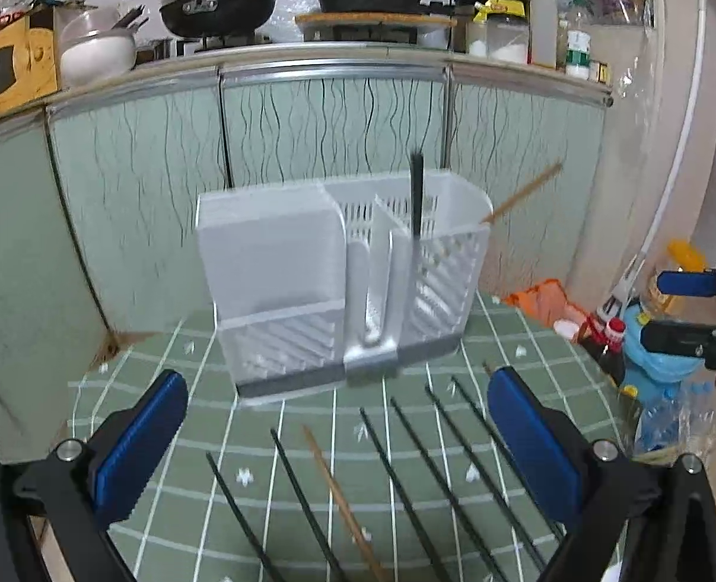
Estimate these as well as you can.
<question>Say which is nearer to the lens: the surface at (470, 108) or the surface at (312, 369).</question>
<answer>surface at (312, 369)</answer>
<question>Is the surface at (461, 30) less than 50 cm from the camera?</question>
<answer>no</answer>
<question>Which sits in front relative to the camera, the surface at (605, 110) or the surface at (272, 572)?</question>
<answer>surface at (272, 572)</answer>
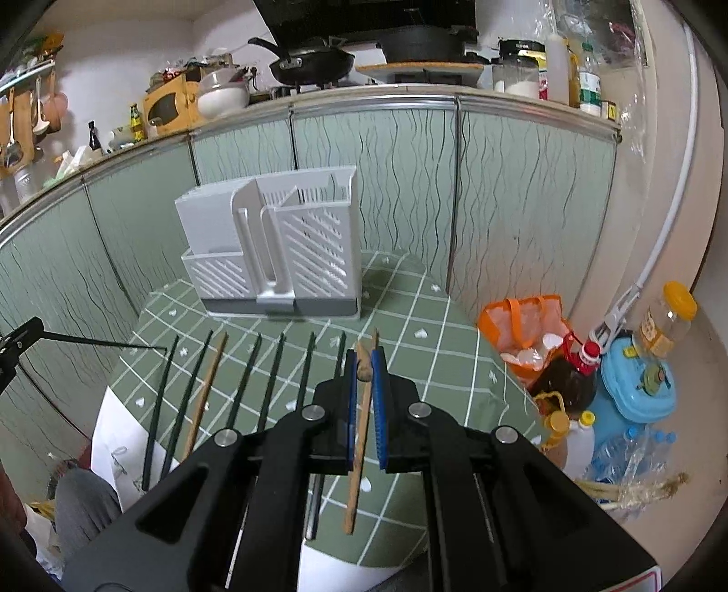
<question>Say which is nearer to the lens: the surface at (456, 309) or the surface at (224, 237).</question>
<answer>surface at (224, 237)</answer>
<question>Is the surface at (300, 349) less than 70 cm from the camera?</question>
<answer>yes</answer>
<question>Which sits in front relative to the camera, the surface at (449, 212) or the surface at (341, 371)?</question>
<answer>surface at (341, 371)</answer>
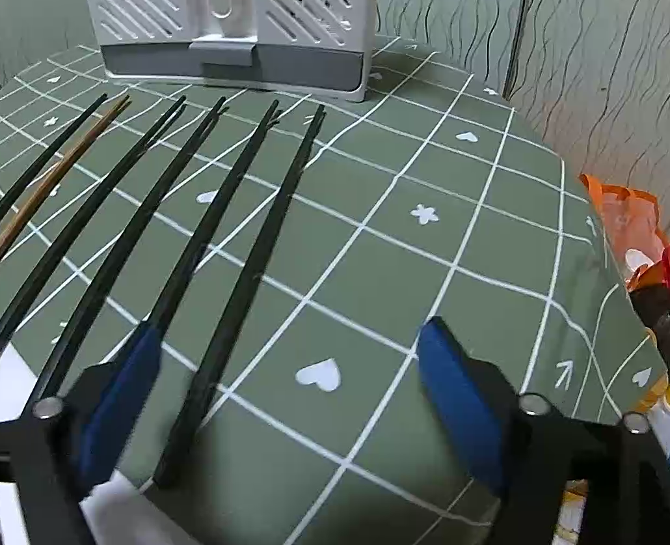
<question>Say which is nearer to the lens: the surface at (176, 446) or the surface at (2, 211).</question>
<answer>surface at (176, 446)</answer>
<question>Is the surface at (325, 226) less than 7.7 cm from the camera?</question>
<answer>no</answer>
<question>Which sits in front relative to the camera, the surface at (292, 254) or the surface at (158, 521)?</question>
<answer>surface at (158, 521)</answer>
